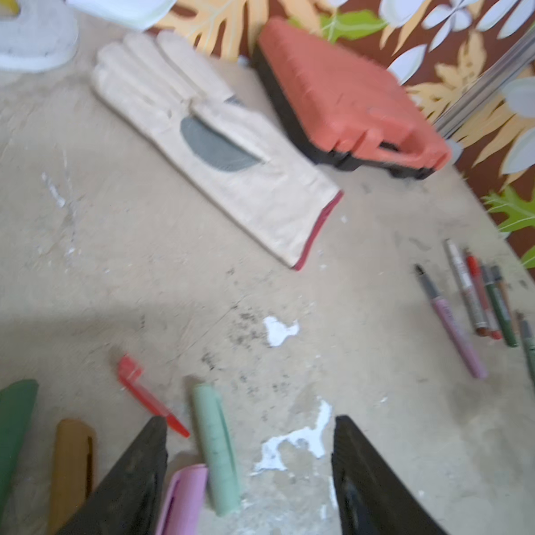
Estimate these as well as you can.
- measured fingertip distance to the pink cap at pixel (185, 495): 7.4 cm
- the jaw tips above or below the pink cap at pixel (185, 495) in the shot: above
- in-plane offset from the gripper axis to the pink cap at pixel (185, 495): left: 3.0 cm / down: 6.5 cm
